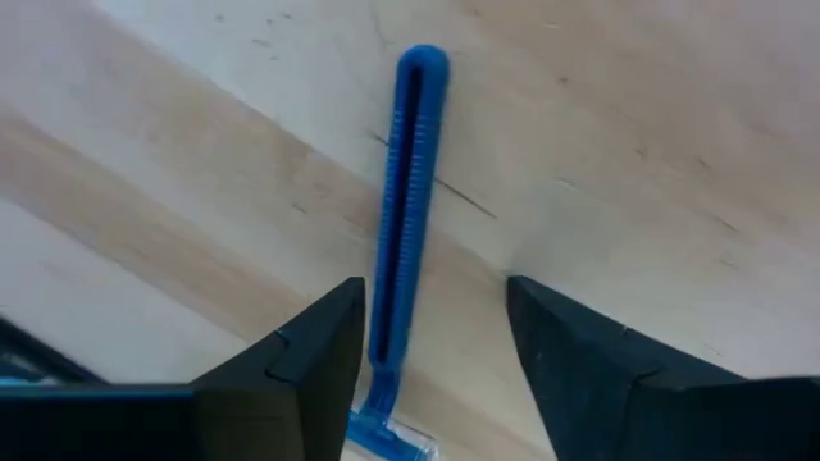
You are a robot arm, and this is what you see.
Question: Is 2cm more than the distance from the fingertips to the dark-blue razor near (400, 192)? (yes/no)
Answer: No

